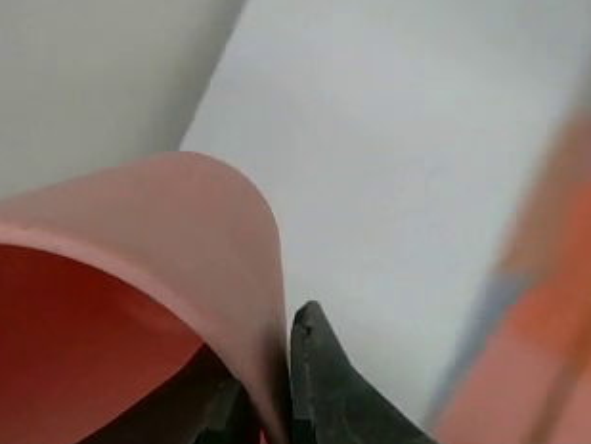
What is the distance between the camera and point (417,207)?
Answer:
51.6 cm
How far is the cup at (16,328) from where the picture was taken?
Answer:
17.0 cm
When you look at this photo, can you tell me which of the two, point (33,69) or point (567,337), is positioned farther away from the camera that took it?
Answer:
point (33,69)
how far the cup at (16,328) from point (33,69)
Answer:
46.3 cm
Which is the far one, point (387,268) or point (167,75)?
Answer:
point (167,75)
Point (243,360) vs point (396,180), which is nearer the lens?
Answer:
point (243,360)
